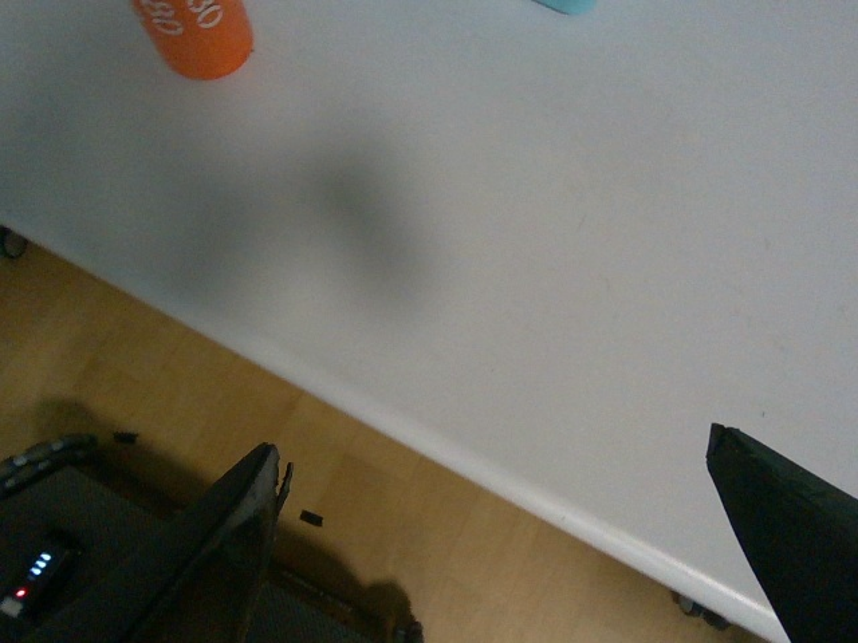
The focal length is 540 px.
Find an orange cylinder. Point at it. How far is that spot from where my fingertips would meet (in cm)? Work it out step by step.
Where the fingertips would meet: pixel (471, 447), depth ≈ 10.0 cm
Orange cylinder: pixel (204, 36), depth ≈ 22.9 cm
Forward = object depth - fingertip depth = 22.9 - 10.0 = 12.9 cm
Right of the fingertips ≈ -10.6 cm
Down from the fingertips ≈ -14.9 cm
Straight-line distance = sqrt(forward^2 + right^2 + down^2) = sqrt(12.9^2 + (-10.6)^2 + (-14.9)^2) = 22.4 cm
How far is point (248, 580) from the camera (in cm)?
8.7
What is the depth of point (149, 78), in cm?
25.4
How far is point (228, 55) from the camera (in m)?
0.25
